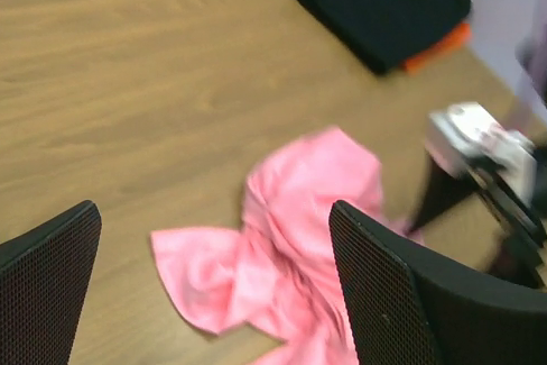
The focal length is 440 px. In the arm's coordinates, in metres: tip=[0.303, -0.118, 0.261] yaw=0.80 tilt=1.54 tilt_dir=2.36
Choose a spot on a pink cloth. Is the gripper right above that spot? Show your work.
Pink cloth: at (266, 275)
Where the gripper would land: (139, 363)
Gap right in the picture ≈ 0.103 m
Gap up in the picture ≈ 0.075 m
Picture right, in the arm's axes = (cos(yaw), sin(yaw)) = (cos(0.80), sin(0.80)) = (0.697, 0.717)
Picture up, in the arm's axes = (-sin(yaw), cos(yaw)) = (-0.717, 0.697)
Move = gap right × picture right + gap up × picture up = 0.103 × (0.697, 0.717) + 0.075 × (-0.717, 0.697) = (0.018, 0.126) m
Goal = tip + move = (0.303, -0.118) + (0.018, 0.126) = (0.321, 0.008) m
Distance to move = √(0.018² + 0.126²) = 0.127 m
Lined up (within 0.02 m)? 0.127 ≥ 0.02, so no
